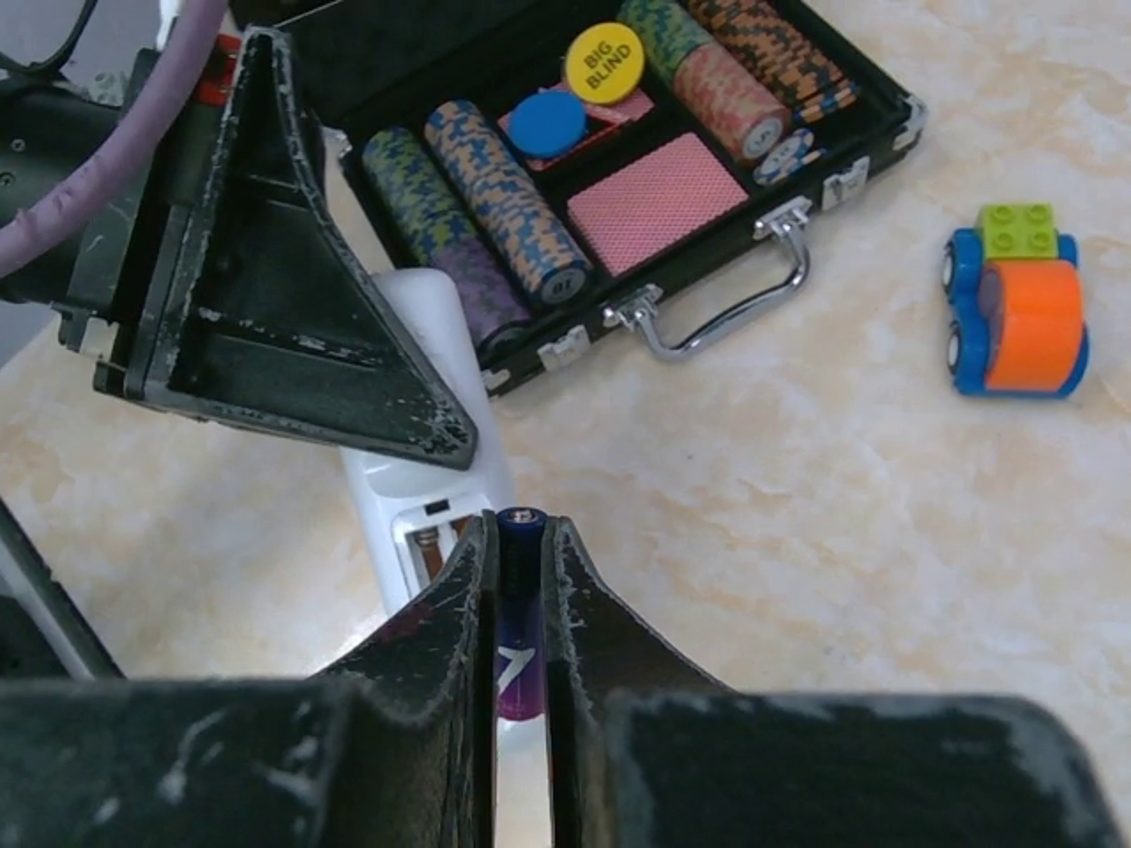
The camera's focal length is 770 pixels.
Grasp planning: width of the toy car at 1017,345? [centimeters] 5.9 cm
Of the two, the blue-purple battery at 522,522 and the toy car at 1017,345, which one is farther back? The toy car
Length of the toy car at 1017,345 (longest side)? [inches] 3.8 in
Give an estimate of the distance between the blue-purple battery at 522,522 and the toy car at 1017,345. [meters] 0.307 m
